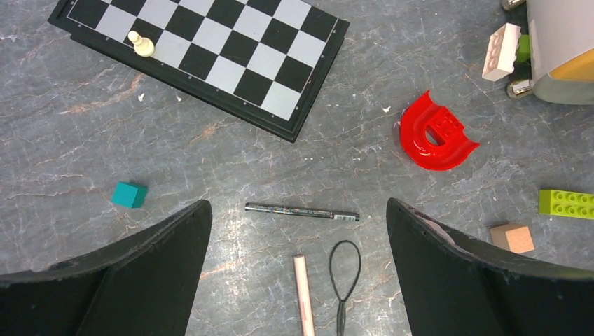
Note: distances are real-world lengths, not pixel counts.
**Question:** How long would a straight line from the spot at pixel 55,256 to the spot at pixel 519,250 be? Answer in a sentence.
**Answer:** A string stretched from the spot at pixel 55,256 to the spot at pixel 519,250 would measure 55.5 centimeters.

**Question:** What's the 3D distance the spot at pixel 410,21 to the spot at pixel 435,114? Answer in a sentence.
**Answer:** Measured in 3D, the distance from the spot at pixel 410,21 to the spot at pixel 435,114 is 13.8 centimeters.

**Question:** Camera-to-spot at pixel 321,224 range? Answer in a sentence.
**Answer:** The spot at pixel 321,224 has a depth from the camera of 37.9 centimeters.

**Question:** what is distance between the spot at pixel 321,224 and the spot at pixel 493,198
Answer in a sentence.
**Answer:** The spot at pixel 321,224 and the spot at pixel 493,198 are 22.9 centimeters apart.

